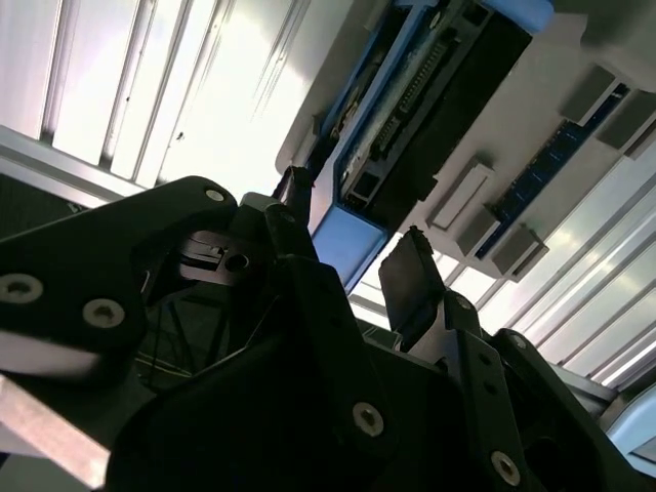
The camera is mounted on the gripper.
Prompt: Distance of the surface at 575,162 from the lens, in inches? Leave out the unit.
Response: 11.1

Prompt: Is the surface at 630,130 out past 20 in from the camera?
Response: No.

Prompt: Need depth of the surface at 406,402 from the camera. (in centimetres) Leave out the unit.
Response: 7.9

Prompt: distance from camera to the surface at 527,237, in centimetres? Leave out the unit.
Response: 29.7

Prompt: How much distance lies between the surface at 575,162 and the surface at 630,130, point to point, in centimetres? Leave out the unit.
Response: 3.7

